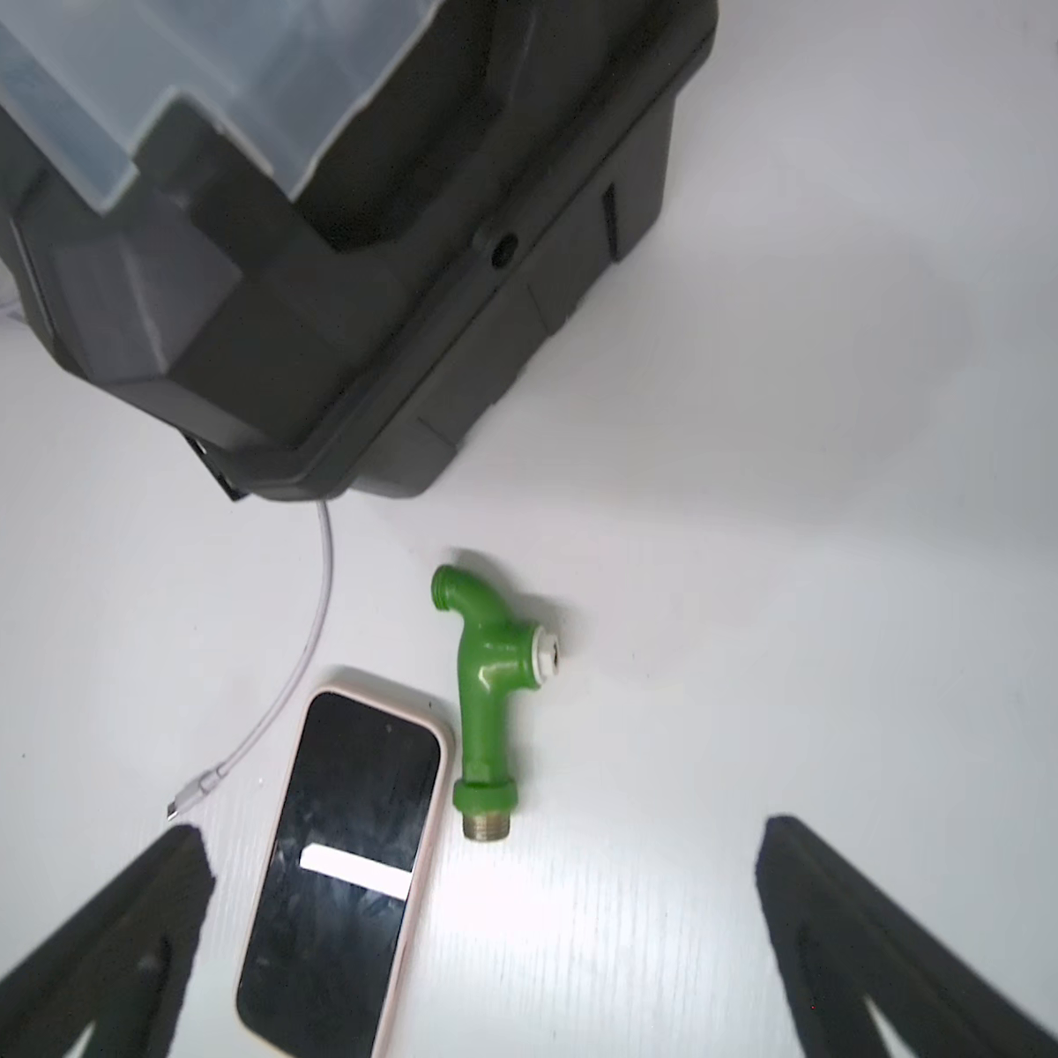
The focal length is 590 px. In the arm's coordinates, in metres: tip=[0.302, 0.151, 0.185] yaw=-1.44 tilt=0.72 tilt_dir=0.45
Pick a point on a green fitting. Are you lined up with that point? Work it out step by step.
Green fitting: at (506, 651)
Spot straight below the gripper: (586, 734)
Offset right in the picture ≈ -0.030 m
Offset up in the picture ≈ 0.032 m
Picture right, in the arm's axes = (cos(yaw), sin(yaw)) = (cos(-1.44), sin(-1.44)) = (0.130, -0.991)
Picture up, in the arm's axes = (-sin(yaw), cos(yaw)) = (0.991, 0.130)
Move = offset right × picture right + offset up × picture up = -0.030 × (0.130, -0.991) + 0.032 × (0.991, 0.130) = (0.028, 0.034) m
Target = tip + move = (0.302, 0.151) + (0.028, 0.034) = (0.330, 0.185) m
Length of the move = √(0.028² + 0.034²) = 0.044 m
Lined up (within 0.02 m)? 0.044 ≥ 0.02, so no
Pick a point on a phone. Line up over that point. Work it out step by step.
Phone: at (371, 762)
Spot straight below the gripper: (586, 734)
Offset right in the picture ≈ -0.098 m
Offset up in the picture ≈ -0.014 m
Picture right, in the arm's axes = (cos(yaw), sin(yaw)) = (cos(-1.44), sin(-1.44)) = (0.130, -0.991)
Picture up, in the arm's axes = (-sin(yaw), cos(yaw)) = (0.991, 0.130)
Move = offset right × picture right + offset up × picture up = -0.098 × (0.130, -0.991) + (-0.014) × (0.991, 0.130) = (-0.027, 0.095) m
Target = tip + move = (0.302, 0.151) + (-0.027, 0.095) = (0.275, 0.246) m
Length of the move = √((-0.027)² + 0.095²) = 0.099 m
Already lined up (within 0.02 m)? 0.099 ≥ 0.02, so no
